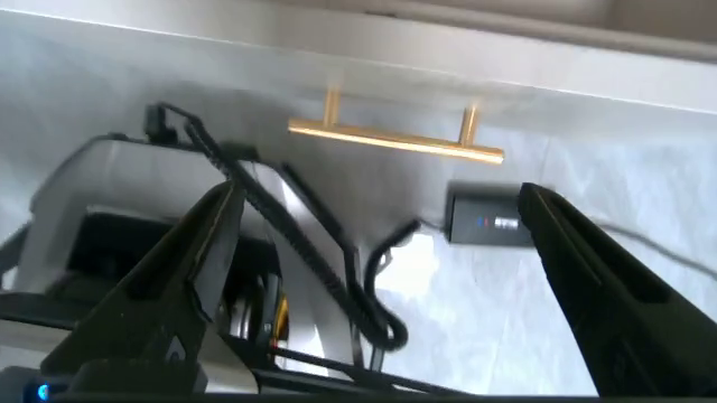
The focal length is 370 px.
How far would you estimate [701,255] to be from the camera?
725 mm

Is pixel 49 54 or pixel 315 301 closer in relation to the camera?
pixel 315 301

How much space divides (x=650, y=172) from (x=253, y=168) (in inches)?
28.30

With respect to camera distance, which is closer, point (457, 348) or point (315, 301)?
point (315, 301)

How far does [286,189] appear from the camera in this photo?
493mm

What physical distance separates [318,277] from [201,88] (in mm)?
449

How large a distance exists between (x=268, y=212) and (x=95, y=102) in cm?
51.8

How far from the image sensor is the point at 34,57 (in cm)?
72.9

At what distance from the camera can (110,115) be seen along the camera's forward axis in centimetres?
73.6

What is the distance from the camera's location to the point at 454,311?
833mm

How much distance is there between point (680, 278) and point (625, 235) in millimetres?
150

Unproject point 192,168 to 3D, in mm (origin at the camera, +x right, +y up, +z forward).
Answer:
(-220, 44, 491)

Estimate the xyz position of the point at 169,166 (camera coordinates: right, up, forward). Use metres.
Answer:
(-0.251, 0.048, 0.491)

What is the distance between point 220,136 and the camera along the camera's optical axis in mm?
735

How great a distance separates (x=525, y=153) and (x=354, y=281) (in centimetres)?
41.6

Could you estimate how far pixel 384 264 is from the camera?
80.5 centimetres

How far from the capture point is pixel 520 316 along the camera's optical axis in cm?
82.5

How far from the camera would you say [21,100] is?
0.749 meters

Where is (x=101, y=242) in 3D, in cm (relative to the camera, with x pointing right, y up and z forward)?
(-35.9, -5.7, 51.4)

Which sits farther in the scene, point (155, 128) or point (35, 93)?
point (35, 93)

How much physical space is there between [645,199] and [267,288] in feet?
2.352
